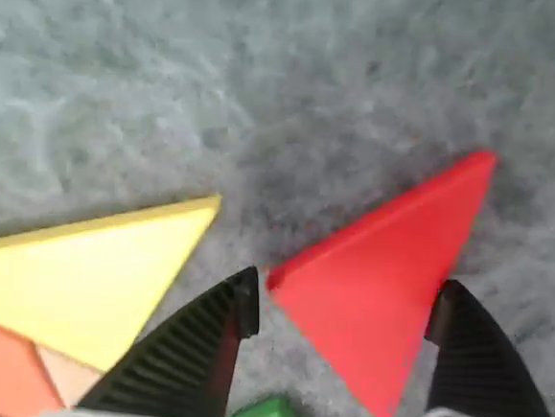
- Check if point (x=243, y=50) is closer to camera than point (x=113, y=314).
= yep
- Using depth, how far is point (x=97, y=157) from the yellow triangle at pixel (x=103, y=281) (meters)?
= 0.035
- Range to point (x=104, y=348) (meters)?
= 0.135
- From this vantage point, how far off is point (x=456, y=83) (meters)?
= 0.107
- depth from camera for the yellow triangle at pixel (x=103, y=281)
Give it in meters.
= 0.125
- depth of point (x=198, y=73)
Give it in meters.
= 0.109
- Less than 0.07 m from the camera: is that where point (x=97, y=157) is?
= nope
- Please report the distance between the lens and point (x=14, y=410). Give it in meters.
= 0.144
